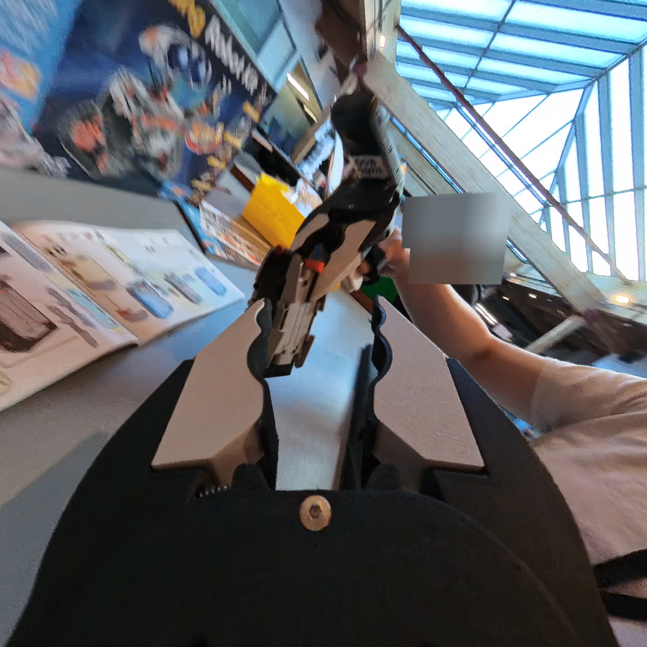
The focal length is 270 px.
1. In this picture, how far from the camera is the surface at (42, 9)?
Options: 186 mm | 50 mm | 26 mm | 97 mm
186 mm
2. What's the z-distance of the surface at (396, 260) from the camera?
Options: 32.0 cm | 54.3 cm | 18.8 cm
32.0 cm
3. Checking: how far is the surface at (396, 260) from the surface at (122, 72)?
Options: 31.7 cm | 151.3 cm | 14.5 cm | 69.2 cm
31.7 cm
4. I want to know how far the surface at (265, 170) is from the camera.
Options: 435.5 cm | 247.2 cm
435.5 cm
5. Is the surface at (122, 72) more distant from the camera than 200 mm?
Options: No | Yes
Yes
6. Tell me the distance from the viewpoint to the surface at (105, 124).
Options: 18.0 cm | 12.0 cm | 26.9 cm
26.9 cm
